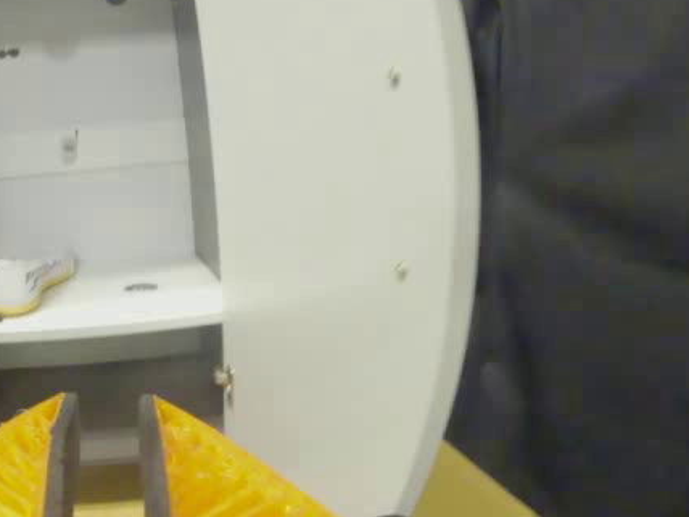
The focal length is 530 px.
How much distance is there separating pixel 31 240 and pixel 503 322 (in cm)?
96.0

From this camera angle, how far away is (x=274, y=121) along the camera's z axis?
1.157 ft

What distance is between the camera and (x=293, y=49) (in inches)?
11.92

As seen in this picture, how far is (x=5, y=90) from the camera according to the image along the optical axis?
609 millimetres

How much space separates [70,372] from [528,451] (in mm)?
1022

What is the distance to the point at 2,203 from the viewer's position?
2.130 feet

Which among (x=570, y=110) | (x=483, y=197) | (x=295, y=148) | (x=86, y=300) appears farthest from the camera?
(x=483, y=197)

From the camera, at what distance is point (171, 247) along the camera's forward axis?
30.63 inches

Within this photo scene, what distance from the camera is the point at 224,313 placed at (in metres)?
0.543

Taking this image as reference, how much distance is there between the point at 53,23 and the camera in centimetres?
61.6

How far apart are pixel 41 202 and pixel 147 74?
27.6cm

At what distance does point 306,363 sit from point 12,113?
60.8cm

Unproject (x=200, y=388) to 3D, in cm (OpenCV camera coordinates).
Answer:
(-18.7, 21.2, 70.0)

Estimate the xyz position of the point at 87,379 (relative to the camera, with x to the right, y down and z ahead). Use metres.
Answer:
(-0.360, 0.216, 0.695)

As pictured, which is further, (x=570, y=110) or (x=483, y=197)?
(x=483, y=197)

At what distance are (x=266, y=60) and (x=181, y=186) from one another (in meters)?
0.463

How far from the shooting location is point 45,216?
68.4 centimetres

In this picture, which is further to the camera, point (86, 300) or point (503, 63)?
point (503, 63)

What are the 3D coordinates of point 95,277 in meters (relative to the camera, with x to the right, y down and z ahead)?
(-0.322, 0.035, 0.638)

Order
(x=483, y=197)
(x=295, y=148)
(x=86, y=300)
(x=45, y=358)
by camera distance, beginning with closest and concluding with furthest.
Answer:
(x=295, y=148) → (x=86, y=300) → (x=45, y=358) → (x=483, y=197)

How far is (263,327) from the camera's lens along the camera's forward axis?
17.25 inches

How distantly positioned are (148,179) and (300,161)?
1.594 ft

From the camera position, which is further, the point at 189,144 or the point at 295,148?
the point at 189,144
